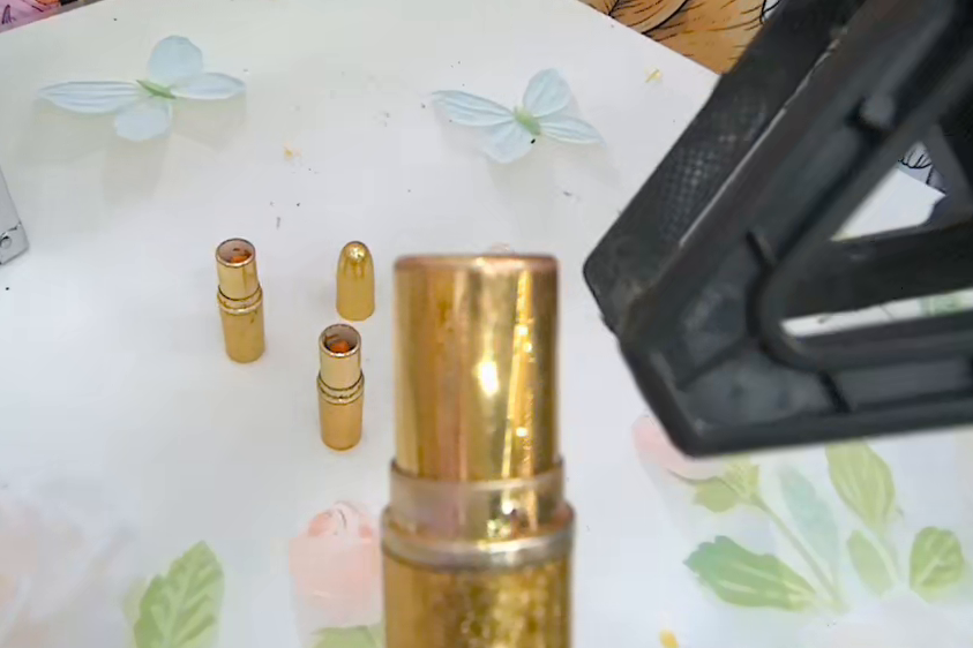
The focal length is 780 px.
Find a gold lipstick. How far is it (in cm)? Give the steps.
Location: (476, 534)
Edge pixels: (384, 591), (570, 593)
Size in the image = sqrt((570 - 384)**2 + (593 - 591)**2) = 186 px
Real size ~ 1.8 cm
Distance = focal length * real size / size in the image = 780 * 1.8 / 186 = 7.5 cm
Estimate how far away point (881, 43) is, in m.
0.066
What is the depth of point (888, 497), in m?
0.366
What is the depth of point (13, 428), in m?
0.333
